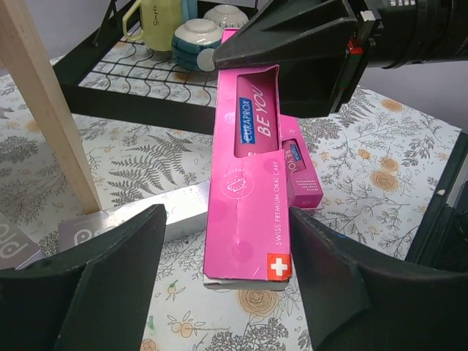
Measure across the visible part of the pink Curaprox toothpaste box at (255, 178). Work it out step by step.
True span ≈ 3.5 cm
Edges: (210, 178), (286, 178)
Span in the image = 286 − 210 = 76 px
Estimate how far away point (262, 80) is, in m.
0.175
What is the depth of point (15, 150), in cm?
40.6
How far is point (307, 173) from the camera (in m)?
0.369
